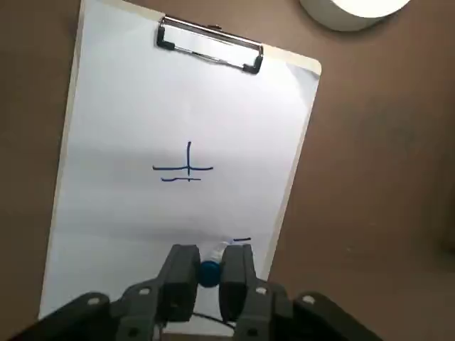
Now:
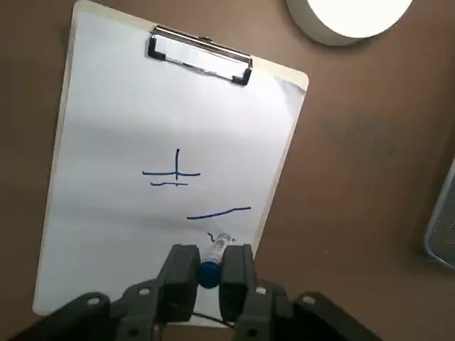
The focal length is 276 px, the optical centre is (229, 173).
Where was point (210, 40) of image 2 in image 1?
[220, 28]
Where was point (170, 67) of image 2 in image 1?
[179, 57]
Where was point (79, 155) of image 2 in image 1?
[86, 151]
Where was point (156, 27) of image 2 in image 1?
[164, 16]
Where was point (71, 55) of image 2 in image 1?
[78, 47]
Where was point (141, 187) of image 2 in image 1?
[150, 182]
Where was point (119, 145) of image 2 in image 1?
[127, 139]
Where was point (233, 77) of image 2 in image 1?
[244, 65]
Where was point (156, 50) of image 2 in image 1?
[164, 39]
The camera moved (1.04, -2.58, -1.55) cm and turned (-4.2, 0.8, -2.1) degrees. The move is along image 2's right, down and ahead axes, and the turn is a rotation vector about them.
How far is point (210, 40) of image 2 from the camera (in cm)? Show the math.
Same point in image 1: (220, 28)
Lens distortion: small
Without the rotation = (220, 28) rotated by (4.2, -0.8, 2.1) degrees = (222, 1)
Disparity in y = 1 - 40 = -39 px
Pixels from centre = 1 - 173 = -172 px
Depth = (focal length * move down - pixels from centre * move ahead) / disparity = (276 * (-2.58) - (-172) * (-1.55)) / (-39) = (-712.08 - 266.6) / (-39) = -978.68 / (-39) = 25.1 cm
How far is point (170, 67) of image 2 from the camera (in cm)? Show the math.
Same point in image 1: (179, 57)
Lens distortion: small
Without the rotation = (179, 57) rotated by (4.2, -0.8, 2.1) degrees = (178, 30)
Disparity in y = 30 - 67 = -37 px
Pixels from centre = 30 - 173 = -143 px
Depth = (focal length * move down - pixels from centre * move ahead) / disparity = (276 * (-2.58) - (-143) * (-1.55)) / (-37) = (-712.08 - 221.65) / (-37) = -933.73 / (-37) = 25.2 cm
